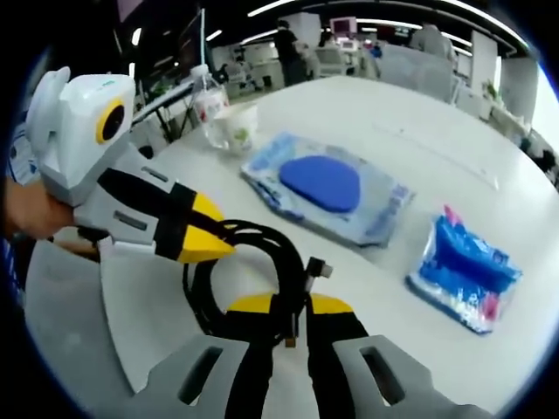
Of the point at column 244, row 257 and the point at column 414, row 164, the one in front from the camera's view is the point at column 244, row 257.
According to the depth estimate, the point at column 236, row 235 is 6.0 in from the camera.
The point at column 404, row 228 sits 6.6 in from the camera.
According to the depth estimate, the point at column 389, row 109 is 15.1 in from the camera.
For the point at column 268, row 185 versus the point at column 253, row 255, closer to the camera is the point at column 253, row 255.
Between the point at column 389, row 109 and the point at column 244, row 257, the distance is 19.4 in.
